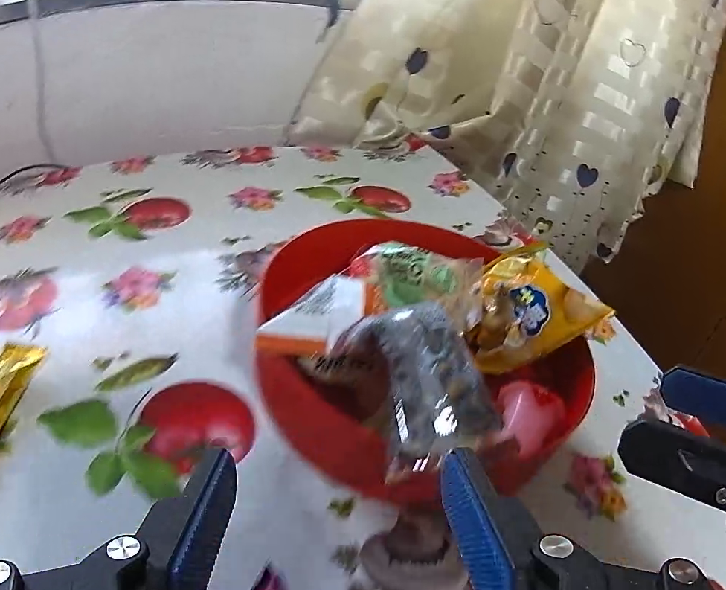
**Question:** Which one is farther, camera-wise: point (163, 318) or point (141, 207)?
**Answer:** point (141, 207)

**Question:** When you look at this picture and think about how far things are from the camera, which would you say is nearer, point (298, 585) or point (553, 519)?
**Answer:** point (298, 585)

**Question:** Out of point (454, 424) and point (85, 411), which one is the farther away?
**Answer:** point (85, 411)

**Question:** Find the distance between point (442, 288) and the camera. Use cm.
**Answer:** 29 centimetres

